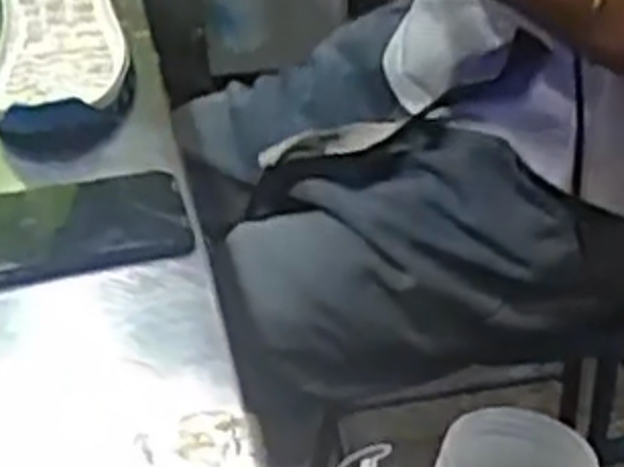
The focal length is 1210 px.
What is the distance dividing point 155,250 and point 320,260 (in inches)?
8.54

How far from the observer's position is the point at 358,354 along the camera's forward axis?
0.854 metres

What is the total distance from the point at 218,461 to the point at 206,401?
38 millimetres

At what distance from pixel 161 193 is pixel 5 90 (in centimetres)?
15.9

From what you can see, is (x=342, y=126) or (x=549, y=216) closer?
(x=549, y=216)

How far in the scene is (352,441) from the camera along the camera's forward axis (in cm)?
135.5

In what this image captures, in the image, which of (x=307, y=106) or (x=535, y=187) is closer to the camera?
(x=535, y=187)

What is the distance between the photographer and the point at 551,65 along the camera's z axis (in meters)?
0.820

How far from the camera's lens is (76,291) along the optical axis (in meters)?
0.632

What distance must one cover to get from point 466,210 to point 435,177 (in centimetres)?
3.2

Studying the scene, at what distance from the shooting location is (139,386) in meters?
0.564

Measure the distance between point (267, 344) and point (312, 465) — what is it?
1.758ft

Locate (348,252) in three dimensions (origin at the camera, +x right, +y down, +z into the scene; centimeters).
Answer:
(2.5, 1.4, 84.1)

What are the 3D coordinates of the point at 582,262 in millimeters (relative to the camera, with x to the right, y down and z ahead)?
(189, 21, 850)

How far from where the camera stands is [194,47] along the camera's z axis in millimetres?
1146

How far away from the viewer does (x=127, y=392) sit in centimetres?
56.3

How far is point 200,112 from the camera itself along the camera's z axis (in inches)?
40.75

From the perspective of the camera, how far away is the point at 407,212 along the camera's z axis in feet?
2.791

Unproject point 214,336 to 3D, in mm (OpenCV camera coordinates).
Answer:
(-48, 51, 595)

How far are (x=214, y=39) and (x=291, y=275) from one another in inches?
14.75
